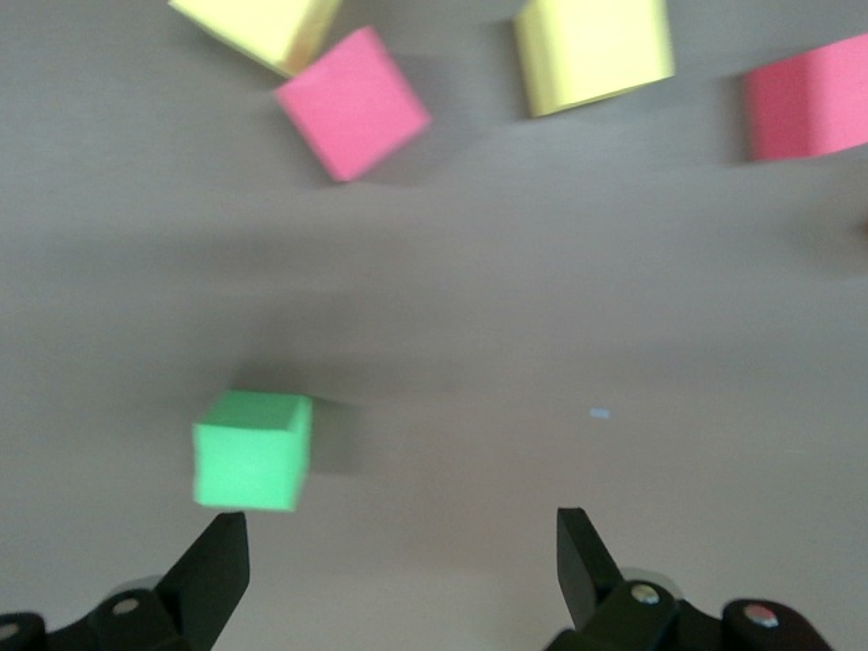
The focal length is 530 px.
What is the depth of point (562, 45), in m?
0.285
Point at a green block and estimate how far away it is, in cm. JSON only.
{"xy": [251, 441], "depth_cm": 33.1}
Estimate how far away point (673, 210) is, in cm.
36.6
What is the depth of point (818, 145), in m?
0.314
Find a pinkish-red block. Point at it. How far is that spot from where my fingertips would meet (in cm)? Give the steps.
Where the fingertips would meet: at (402, 518), depth: about 16.4 cm
Pinkish-red block: at (354, 107), depth: about 28.7 cm
Forward = object depth - fingertip depth = 28.7 - 16.4 = 12.3 cm
Right of the fingertips: about -3.5 cm
Down from the fingertips: about -18.0 cm
Distance = sqrt(forward^2 + right^2 + down^2) = sqrt(12.3^2 + (-3.5)^2 + (-18.0)^2) = 22.1 cm
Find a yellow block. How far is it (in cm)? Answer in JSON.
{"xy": [586, 50], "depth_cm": 28.2}
